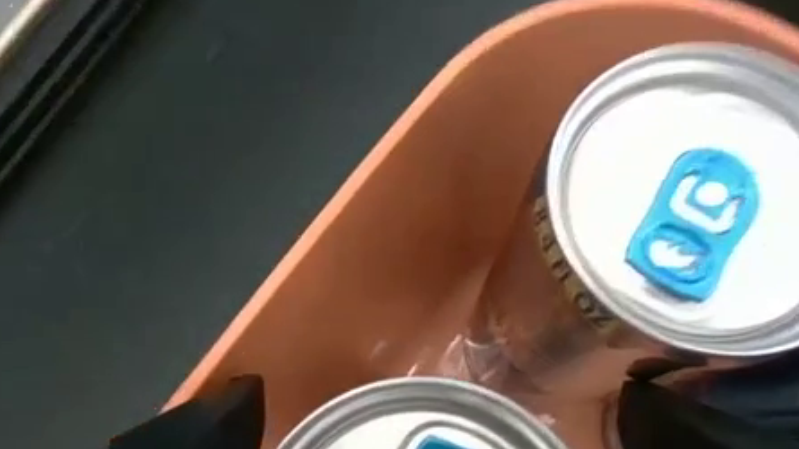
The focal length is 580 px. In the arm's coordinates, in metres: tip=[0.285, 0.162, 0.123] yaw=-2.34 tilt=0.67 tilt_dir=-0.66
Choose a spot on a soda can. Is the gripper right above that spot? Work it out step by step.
Soda can: at (699, 246)
Going straight down, the gripper lands at: (445, 408)
Offset right in the image ≈ 0.036 m
Offset up in the image ≈ 0.016 m
Image right, in the arm's axes = (cos(yaw), sin(yaw)) = (cos(-2.34), sin(-2.34)) = (-0.696, -0.718)
Image up, in the arm's axes = (-sin(yaw), cos(yaw)) = (0.718, -0.696)
Move = offset right · image right + offset up · image up = 0.036 · (-0.696, -0.718) + 0.016 · (0.718, -0.696) = (-0.014, -0.037) m
New position = tip + move = (0.285, 0.162) + (-0.014, -0.037) = (0.271, 0.125) m
Distance to move = √((-0.014)² + (-0.037)²) = 0.040 m
Lined up (within 0.02 m)? 0.040 ≥ 0.02, so no
